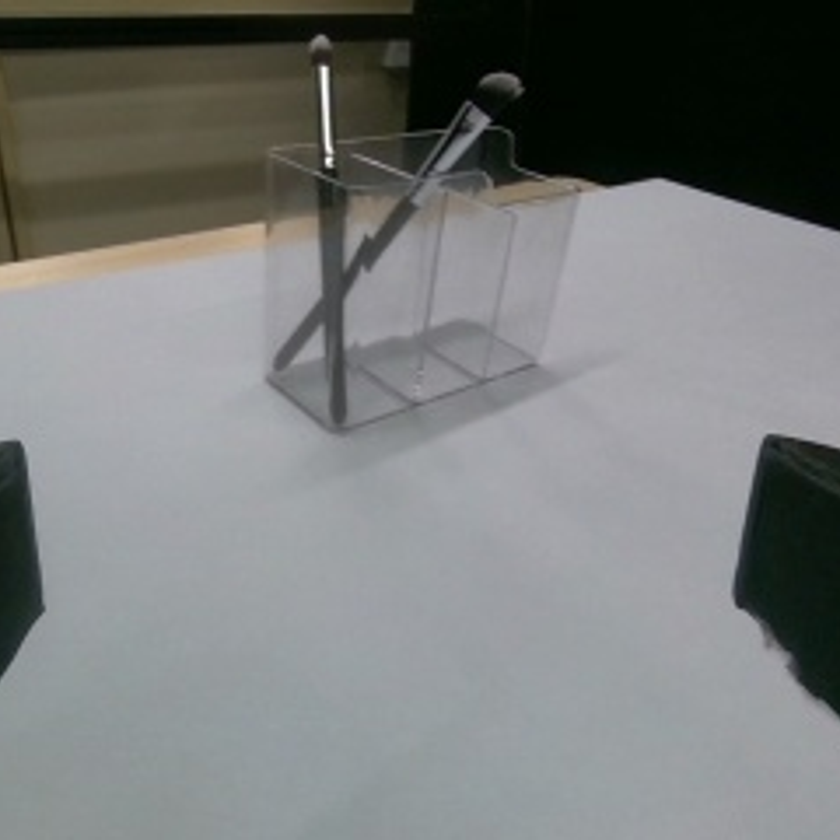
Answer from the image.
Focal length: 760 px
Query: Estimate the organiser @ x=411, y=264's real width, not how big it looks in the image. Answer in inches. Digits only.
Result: 5.1
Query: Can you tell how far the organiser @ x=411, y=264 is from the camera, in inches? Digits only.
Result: 11.2
